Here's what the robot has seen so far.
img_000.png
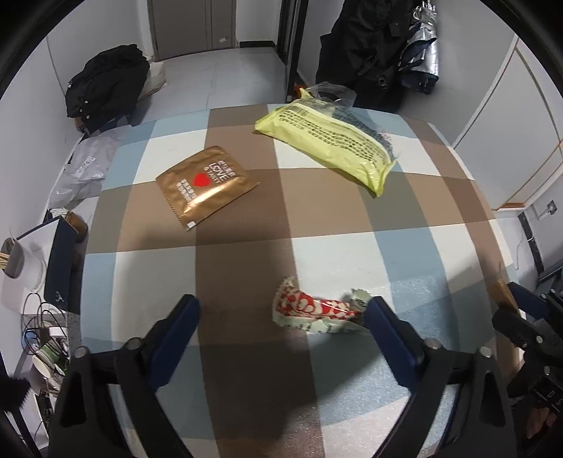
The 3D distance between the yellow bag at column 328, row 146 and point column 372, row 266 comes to 10.3 centimetres.
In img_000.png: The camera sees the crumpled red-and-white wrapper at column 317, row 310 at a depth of 10.9 centimetres.
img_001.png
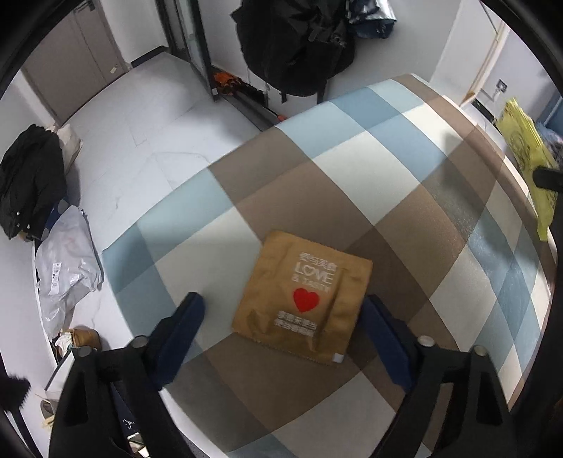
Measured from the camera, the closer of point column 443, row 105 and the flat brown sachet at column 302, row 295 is the flat brown sachet at column 302, row 295.
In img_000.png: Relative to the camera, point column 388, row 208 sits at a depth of 16.4 centimetres.
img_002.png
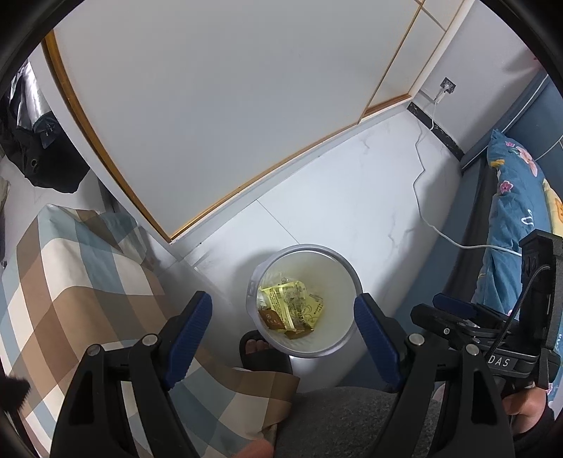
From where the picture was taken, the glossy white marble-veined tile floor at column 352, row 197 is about 71.7 centimetres away.
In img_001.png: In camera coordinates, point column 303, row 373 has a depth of 9.6 centimetres.
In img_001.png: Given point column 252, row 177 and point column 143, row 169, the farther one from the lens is point column 143, row 169.
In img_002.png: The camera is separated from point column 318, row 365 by 49.3 centimetres.
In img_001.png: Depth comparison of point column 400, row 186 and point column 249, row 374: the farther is point column 400, row 186.
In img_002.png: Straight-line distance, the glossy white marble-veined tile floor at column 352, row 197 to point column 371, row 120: 44.0 centimetres.
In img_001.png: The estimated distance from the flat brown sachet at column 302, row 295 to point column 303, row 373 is 4.3 centimetres.
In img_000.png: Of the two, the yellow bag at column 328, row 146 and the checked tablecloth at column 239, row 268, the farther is the yellow bag.
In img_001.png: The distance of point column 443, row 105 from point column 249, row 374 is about 34.6 centimetres.
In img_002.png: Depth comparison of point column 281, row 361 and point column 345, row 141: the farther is point column 345, row 141.
